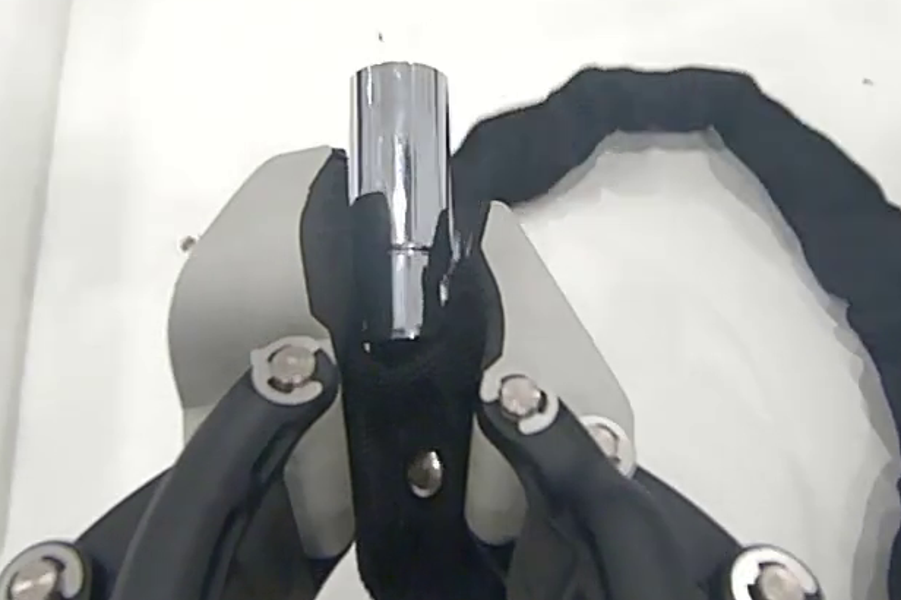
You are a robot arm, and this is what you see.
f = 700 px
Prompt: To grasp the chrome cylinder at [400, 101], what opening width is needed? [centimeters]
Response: 1.7 centimeters.

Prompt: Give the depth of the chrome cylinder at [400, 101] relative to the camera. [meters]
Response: 0.130 meters.

